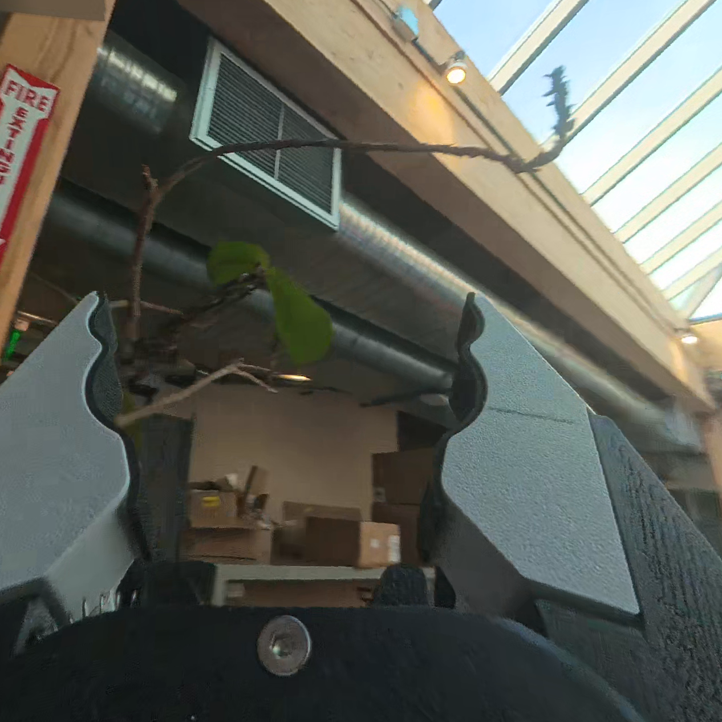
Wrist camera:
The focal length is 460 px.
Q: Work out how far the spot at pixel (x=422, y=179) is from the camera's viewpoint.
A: 2269 millimetres
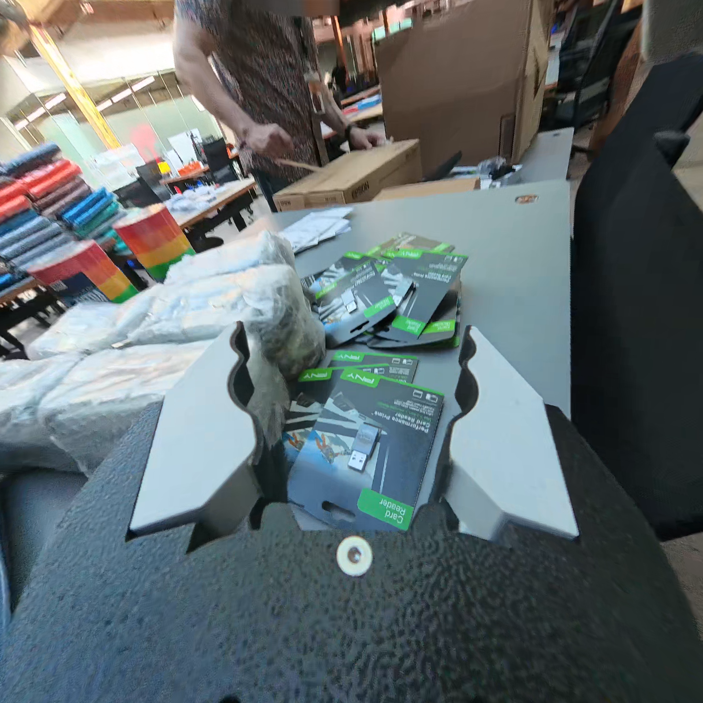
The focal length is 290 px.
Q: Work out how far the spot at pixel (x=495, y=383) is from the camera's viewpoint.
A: 94 millimetres
